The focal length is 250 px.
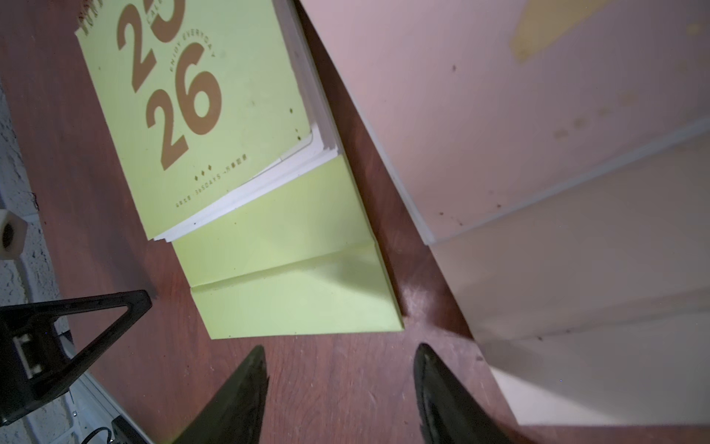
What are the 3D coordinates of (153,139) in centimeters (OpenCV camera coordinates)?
(-11.7, -4.5, 15.2)

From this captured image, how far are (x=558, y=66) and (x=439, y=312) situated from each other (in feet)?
0.280

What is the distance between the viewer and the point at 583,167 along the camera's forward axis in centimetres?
7.2

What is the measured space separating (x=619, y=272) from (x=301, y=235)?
116 mm

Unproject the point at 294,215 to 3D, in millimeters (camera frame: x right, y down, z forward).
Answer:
(-25, -1, 124)

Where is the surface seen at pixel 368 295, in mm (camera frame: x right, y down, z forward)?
(11, 33, 115)

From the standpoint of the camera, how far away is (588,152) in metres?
0.070

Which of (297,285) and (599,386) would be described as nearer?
(599,386)

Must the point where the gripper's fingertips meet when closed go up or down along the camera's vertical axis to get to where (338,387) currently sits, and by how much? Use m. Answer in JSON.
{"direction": "down", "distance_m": 0.037}

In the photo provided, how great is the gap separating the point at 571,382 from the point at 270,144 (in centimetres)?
14.1

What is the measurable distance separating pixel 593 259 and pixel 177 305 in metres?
0.252

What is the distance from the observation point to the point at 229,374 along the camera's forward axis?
18.5cm

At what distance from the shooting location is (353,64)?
9.2 cm

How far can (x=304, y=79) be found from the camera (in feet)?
0.326

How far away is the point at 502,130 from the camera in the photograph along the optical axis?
77mm

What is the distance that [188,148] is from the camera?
0.448ft

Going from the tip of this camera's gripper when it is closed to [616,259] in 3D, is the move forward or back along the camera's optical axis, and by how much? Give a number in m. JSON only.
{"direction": "back", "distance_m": 0.021}

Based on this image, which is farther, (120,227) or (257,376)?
(120,227)

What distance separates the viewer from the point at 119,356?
0.294m

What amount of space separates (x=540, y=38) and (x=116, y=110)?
0.753 feet

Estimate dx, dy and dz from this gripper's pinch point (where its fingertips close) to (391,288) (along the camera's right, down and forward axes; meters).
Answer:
(0.020, -0.022, 0.015)

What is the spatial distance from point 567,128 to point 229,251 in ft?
0.536

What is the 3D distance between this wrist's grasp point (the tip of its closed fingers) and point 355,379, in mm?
47

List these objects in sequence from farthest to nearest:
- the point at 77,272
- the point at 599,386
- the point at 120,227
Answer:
the point at 77,272
the point at 120,227
the point at 599,386

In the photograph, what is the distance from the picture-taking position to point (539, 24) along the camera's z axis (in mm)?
67

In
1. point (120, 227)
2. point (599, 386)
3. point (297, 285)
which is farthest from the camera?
point (120, 227)
